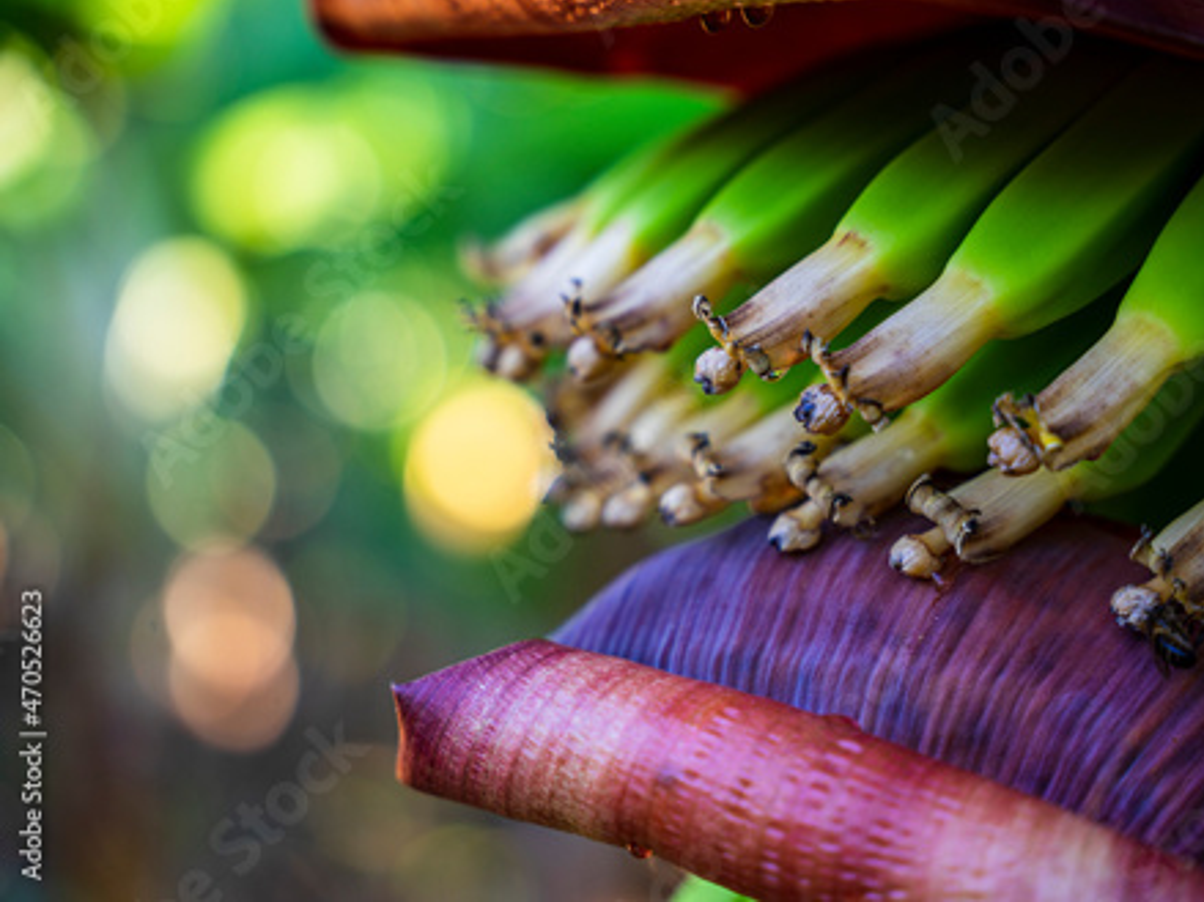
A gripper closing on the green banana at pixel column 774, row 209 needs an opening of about 19 mm.
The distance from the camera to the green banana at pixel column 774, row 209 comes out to 353 mm.
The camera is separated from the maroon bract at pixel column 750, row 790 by 281 mm.
